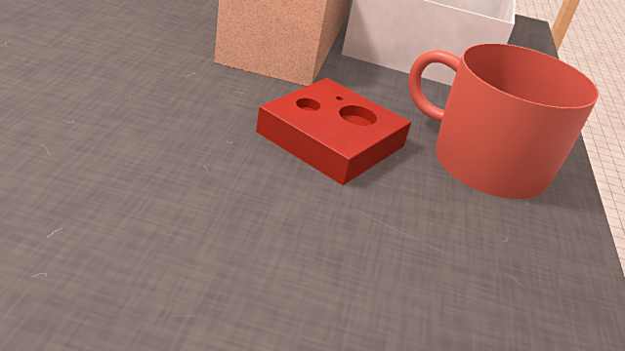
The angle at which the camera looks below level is 36 deg.
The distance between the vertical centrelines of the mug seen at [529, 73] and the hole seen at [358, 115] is 11.3 cm.
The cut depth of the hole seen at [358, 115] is 0.9 cm.
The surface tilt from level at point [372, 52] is 90 deg.
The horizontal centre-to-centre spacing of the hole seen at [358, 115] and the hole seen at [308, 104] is 3.8 cm.
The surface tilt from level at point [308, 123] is 0 deg.
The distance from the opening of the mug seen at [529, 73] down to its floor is 7.6 cm.
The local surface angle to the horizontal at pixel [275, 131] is 90 deg.
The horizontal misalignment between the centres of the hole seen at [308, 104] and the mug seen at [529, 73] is 15.1 cm.
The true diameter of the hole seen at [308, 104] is 1.9 cm.
